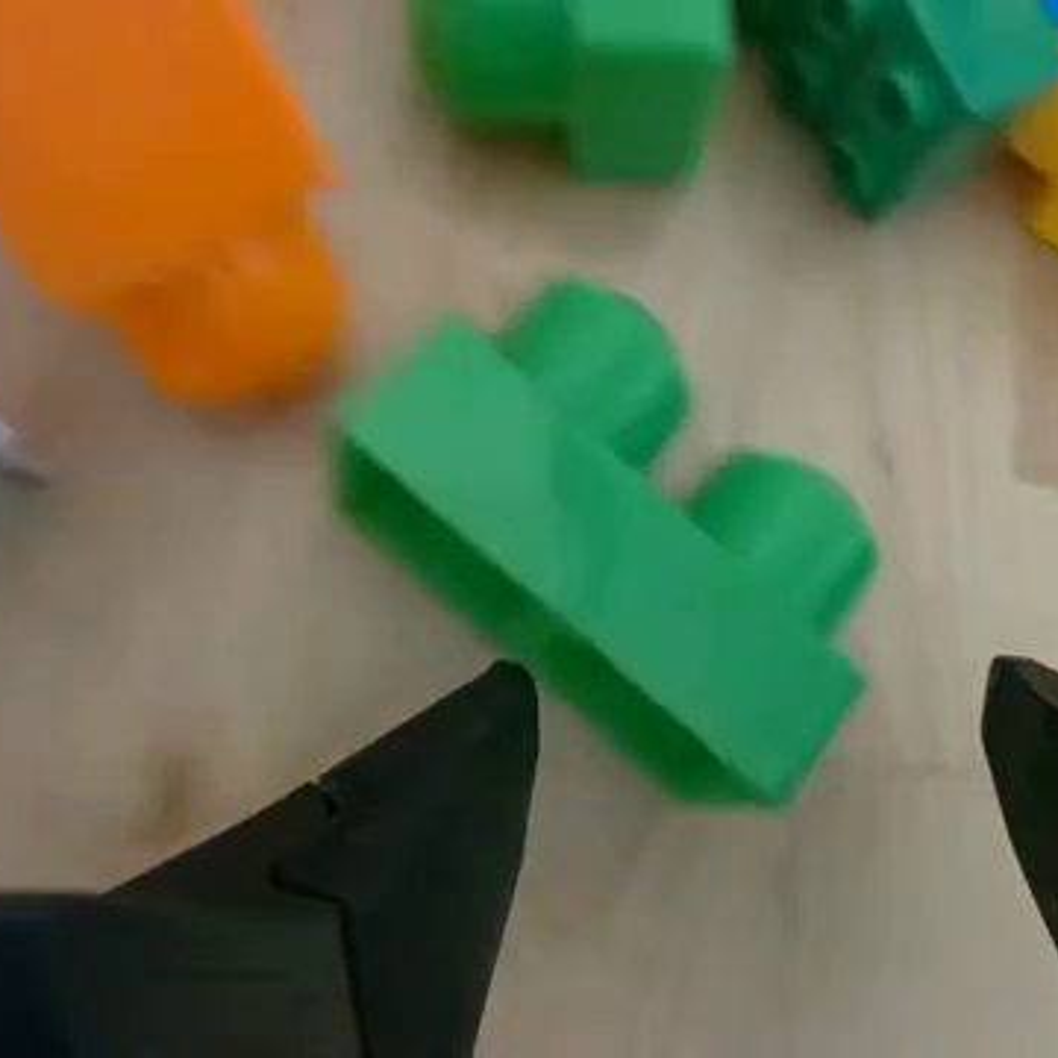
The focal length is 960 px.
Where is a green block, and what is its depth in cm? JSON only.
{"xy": [671, 603], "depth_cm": 10.4}
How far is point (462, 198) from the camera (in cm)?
14.0
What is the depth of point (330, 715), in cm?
12.3
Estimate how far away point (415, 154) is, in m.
0.14
